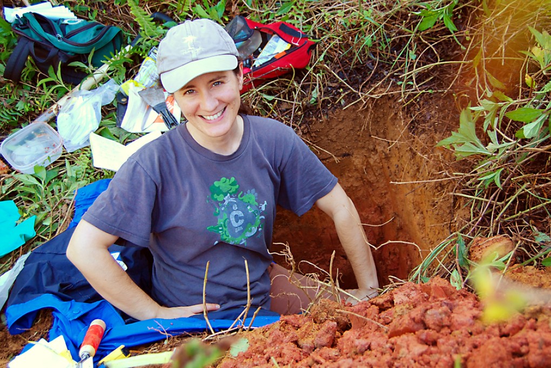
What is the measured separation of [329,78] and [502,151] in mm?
1277

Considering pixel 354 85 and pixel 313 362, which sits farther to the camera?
pixel 354 85

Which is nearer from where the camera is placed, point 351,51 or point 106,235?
point 106,235

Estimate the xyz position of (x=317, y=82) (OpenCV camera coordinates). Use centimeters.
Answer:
(28, -67, 281)

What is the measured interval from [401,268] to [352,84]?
1308mm

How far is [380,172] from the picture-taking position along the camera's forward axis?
9.73ft

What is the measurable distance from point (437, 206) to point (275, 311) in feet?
3.59

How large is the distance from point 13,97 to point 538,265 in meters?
3.29

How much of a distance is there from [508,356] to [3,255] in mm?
2623

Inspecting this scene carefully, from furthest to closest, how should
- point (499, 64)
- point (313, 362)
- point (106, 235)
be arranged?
point (499, 64) → point (106, 235) → point (313, 362)

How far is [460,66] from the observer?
256cm

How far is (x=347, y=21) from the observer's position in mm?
2850

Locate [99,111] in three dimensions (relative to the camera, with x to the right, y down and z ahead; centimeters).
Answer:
(-123, -51, 294)

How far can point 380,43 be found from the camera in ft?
9.20

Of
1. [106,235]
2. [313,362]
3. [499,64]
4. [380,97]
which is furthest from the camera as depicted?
[380,97]

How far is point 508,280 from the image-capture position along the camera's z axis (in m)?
1.41

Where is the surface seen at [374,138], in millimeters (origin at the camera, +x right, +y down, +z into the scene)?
(680, -313, 2895)

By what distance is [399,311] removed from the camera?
4.04 feet

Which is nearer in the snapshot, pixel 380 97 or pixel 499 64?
pixel 499 64

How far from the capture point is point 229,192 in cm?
188

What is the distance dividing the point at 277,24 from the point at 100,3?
1.47 meters

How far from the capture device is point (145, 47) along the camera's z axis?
305 cm

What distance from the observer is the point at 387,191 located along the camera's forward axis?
9.84 feet
